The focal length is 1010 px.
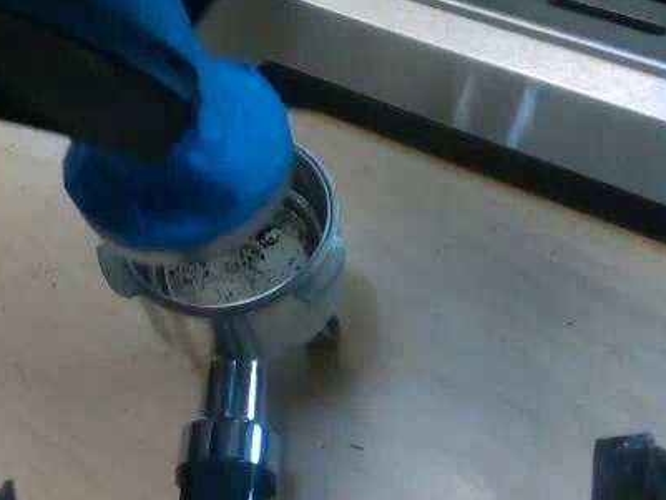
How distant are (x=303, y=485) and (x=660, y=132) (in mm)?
140

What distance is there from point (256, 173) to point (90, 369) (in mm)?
131

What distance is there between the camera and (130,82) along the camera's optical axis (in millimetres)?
176

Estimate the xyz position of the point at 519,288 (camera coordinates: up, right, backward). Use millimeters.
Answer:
(-12, 58, -319)

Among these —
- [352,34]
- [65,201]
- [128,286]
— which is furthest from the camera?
[65,201]

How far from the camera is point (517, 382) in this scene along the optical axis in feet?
0.97

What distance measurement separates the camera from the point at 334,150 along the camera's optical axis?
0.37 meters

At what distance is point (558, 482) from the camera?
0.903 ft

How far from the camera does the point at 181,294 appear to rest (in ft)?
0.86

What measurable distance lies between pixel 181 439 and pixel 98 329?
80 mm

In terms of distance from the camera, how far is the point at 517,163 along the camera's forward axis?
33.4 centimetres

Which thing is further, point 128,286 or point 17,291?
point 17,291

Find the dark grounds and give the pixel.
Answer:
(246,256)

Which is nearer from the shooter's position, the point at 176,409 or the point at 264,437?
the point at 264,437

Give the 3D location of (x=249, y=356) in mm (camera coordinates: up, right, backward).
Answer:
(-28, -22, -265)

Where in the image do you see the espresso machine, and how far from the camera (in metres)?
[537, 73], 0.305 metres

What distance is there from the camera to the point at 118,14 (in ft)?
0.58

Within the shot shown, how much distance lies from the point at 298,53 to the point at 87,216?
0.509ft

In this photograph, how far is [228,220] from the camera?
8.31 inches
